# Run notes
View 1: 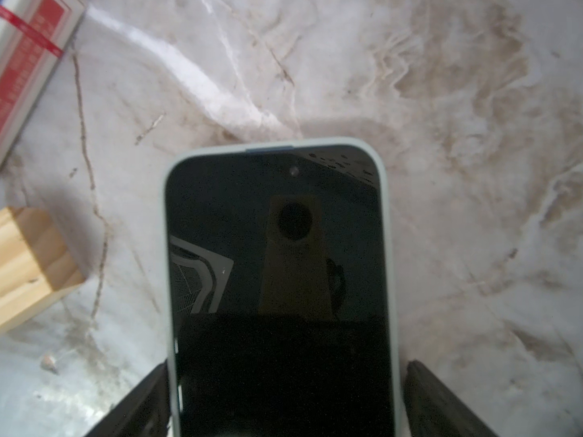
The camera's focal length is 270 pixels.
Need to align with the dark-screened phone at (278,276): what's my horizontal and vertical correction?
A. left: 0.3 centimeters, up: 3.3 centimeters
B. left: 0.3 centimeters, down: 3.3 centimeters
A
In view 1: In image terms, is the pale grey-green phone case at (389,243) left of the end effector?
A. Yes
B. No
B
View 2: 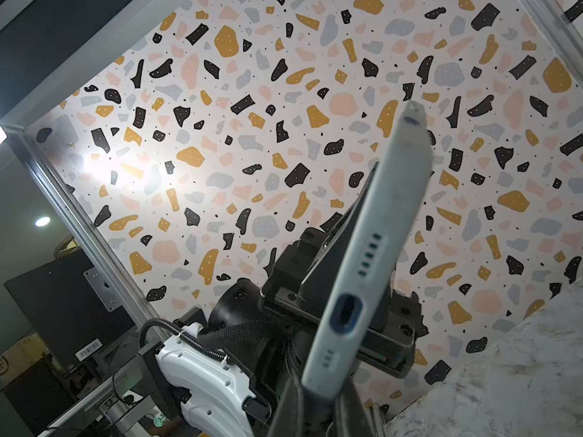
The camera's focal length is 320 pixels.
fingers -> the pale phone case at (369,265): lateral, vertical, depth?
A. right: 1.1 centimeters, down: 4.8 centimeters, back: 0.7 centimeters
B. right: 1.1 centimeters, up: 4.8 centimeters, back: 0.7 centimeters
B
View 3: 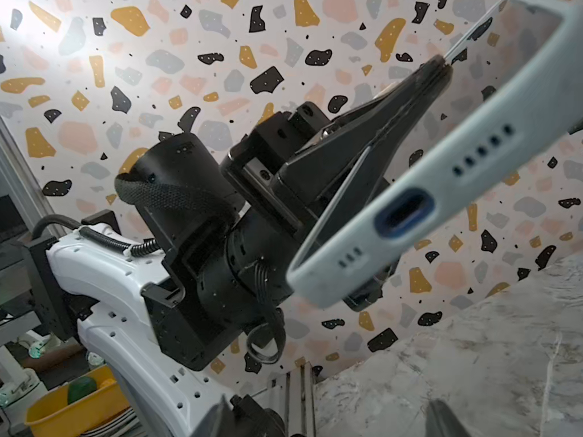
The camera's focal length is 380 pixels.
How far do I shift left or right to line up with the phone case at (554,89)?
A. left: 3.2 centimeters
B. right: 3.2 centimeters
B
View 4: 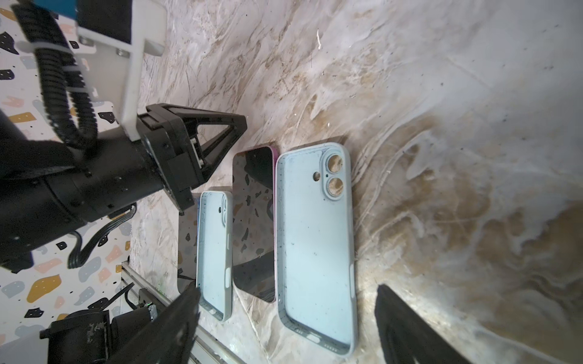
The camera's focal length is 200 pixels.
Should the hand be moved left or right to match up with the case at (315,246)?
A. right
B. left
A
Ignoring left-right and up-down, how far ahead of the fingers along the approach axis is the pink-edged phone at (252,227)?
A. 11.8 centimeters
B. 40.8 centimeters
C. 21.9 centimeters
A
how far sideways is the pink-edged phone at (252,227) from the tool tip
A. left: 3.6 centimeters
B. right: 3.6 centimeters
A
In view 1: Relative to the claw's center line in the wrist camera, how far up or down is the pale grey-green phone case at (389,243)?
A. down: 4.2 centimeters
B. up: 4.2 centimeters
B
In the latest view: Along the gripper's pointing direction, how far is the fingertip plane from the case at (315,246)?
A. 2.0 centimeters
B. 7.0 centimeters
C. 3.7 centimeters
B
